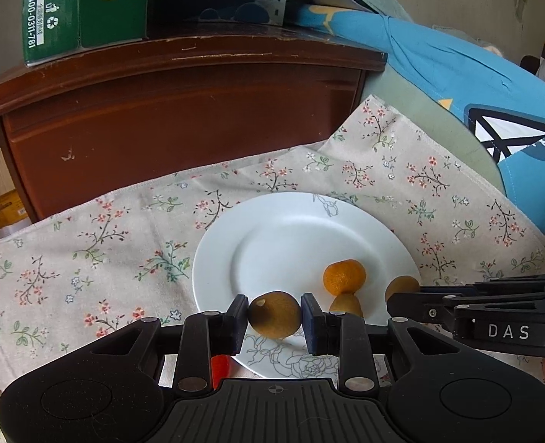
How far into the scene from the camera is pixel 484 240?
0.896 feet

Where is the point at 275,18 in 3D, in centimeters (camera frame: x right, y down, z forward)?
(0.4, -35.7, 40.9)

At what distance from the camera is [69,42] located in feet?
0.508

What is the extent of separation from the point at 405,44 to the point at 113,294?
0.438m

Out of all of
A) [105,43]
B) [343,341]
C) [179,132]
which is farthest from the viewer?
[179,132]

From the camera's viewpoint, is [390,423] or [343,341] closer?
[390,423]

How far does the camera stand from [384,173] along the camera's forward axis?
14.80 inches

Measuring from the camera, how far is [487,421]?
0.036 metres

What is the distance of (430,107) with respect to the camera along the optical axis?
0.301 meters

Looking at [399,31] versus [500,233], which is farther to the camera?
[399,31]

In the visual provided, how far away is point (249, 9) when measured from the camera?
15.56 inches

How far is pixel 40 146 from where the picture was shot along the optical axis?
0.660 feet

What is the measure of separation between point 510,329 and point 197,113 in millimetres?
310

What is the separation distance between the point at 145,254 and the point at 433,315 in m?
0.234

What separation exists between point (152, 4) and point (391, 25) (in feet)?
1.297

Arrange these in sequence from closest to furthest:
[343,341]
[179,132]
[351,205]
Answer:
[343,341] < [179,132] < [351,205]

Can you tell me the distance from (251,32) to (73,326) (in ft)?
1.105

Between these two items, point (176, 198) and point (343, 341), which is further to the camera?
point (176, 198)

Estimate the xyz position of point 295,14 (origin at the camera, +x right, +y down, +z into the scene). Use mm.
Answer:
(43, -408, 454)

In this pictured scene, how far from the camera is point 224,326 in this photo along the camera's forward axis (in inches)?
4.18

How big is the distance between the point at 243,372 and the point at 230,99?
263 millimetres

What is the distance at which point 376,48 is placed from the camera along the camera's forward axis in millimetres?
344

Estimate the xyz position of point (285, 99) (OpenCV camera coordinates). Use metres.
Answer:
(0.015, -0.148, 0.323)
